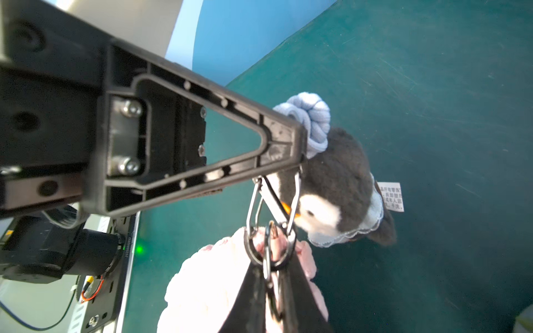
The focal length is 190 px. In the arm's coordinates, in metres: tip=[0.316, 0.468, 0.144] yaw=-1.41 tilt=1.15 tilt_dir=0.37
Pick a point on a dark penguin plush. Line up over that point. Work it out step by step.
Dark penguin plush: pixel (337, 226)
Spot straight below the gripper: (267, 264)
Offset right in the picture ~ 0.035 m
Offset up in the picture ~ 0.025 m
Picture right, in the arm's axes = (cos(yaw), sin(yaw)) = (cos(-1.41), sin(-1.41)) = (0.160, -0.987)
Picture up, in the arm's axes = (-sin(yaw), cos(yaw)) = (0.987, 0.160)
Move = offset right * picture right + offset up * picture up = 0.035 * (0.160, -0.987) + 0.025 * (0.987, 0.160) = (0.030, -0.031) m
New position = tip + move = (0.316, 0.468) + (0.030, -0.031) = (0.346, 0.437) m
Length of the move = sqrt(0.030**2 + (-0.031)**2) = 0.043 m
Lined up before the move (within 0.02 m)? 0.043 >= 0.02, so no
